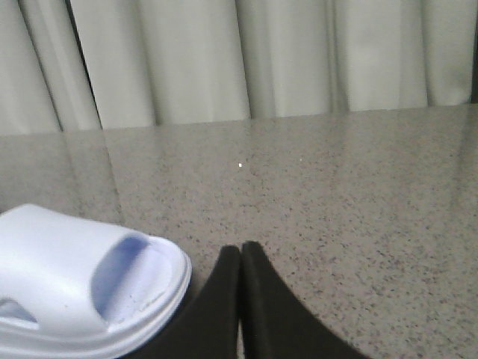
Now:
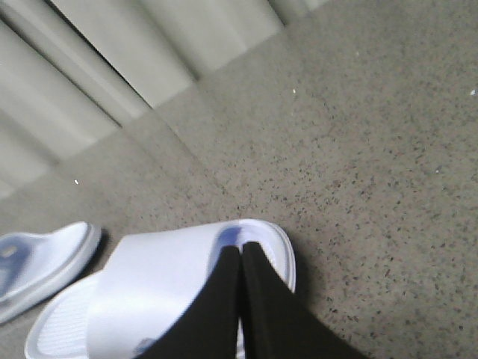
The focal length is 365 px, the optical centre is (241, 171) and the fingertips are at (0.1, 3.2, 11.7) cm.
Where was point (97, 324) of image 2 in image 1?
out of view
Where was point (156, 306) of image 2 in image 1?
[32, 273]
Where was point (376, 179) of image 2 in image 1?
[281, 251]
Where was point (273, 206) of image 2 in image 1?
[184, 243]
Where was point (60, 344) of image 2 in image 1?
out of view
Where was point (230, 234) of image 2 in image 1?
[133, 247]
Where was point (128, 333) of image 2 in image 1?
out of view
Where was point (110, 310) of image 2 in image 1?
out of view
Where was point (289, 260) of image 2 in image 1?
[180, 287]
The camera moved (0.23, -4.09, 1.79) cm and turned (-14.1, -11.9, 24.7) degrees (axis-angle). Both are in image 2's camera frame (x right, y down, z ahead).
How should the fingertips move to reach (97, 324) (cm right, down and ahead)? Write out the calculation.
Same point in image 1: out of view, so can't triangulate
Depth by eye ≈ 22.4 cm
Right of the camera ≈ -8.8 cm
Down from the camera ≈ 9.2 cm
Offset = (right, down, depth) − fingertips = (-8.8, 9.2, 22.4) − (0.1, 3.2, 11.7) = (-8.9, 6.0, 10.7) cm
Between the fingers? no
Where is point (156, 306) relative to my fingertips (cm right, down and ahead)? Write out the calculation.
Same point in image 1: (32, 273)
Lens distortion: small
Without the rotation = (32, 273) rotated by (14.1, 11.9, -24.7) degrees = (164, 231)
Shift in y = 231 − 306 = -75 px
Pixels from centre = 231 − 171 = 60 px
Depth = (focal length × move down − pixels from centre × move ahead) ÷ shift = (365 × (-4.09) − 60 × 1.79) ÷ (-75) = (-1492.85 − 107.4) ÷ (-75) = -1600.25 ÷ (-75) = 21.3 cm
Right of the camera = (x − centre x) × depth ÷ focal length = (156 − 241) × 21.3 ÷ 365 = -5.0 cm
Down from the camera = (y − centre y) × depth ÷ focal length = (306 − 171) × 21.3 ÷ 365 = 7.9 cm
Offset = (right, down, depth) − fingertips = (-5.0, 7.9, 21.3) − (0.1, 3.2, 11.7) = (-5.1, 4.7, 9.6) cm
Between the fingers? no
